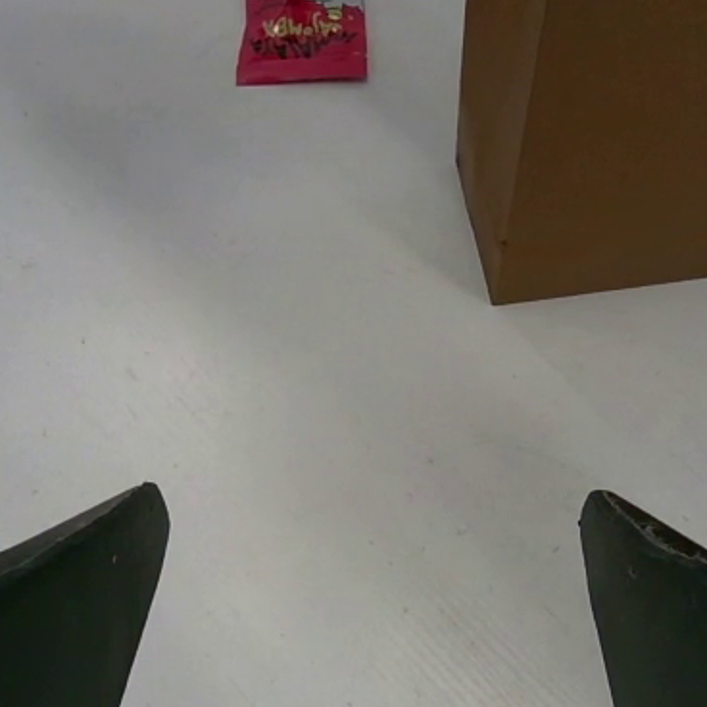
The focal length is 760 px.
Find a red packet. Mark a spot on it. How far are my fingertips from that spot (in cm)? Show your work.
Where the fingertips would meet: pixel (372, 508), depth ≈ 14.9 cm
Red packet: pixel (302, 37), depth ≈ 51.4 cm
Ahead = object depth - fingertip depth = 51.4 - 14.9 = 36.5 cm
Right of the fingertips ≈ -6.3 cm
Down from the fingertips ≈ -28.2 cm
Straight-line distance = sqrt(ahead^2 + right^2 + down^2) = sqrt(36.5^2 + (-6.3)^2 + (-28.2)^2) = 46.6 cm
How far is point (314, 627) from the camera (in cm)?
35.8
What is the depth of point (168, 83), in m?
0.507
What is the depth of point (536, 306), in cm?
43.4
